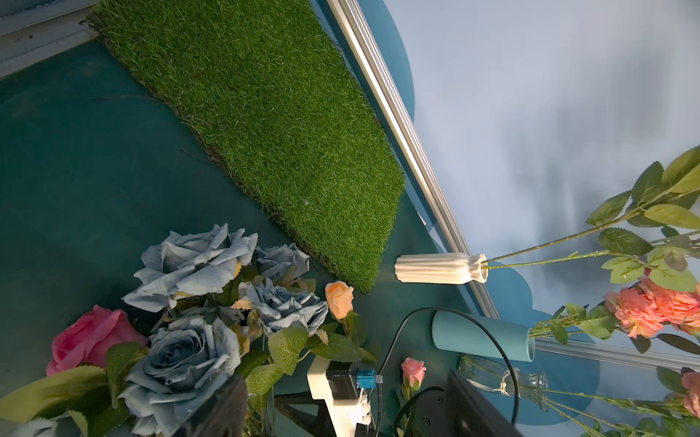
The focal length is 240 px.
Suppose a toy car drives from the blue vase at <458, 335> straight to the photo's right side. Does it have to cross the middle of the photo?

No

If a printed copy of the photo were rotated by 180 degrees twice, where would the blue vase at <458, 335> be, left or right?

Right

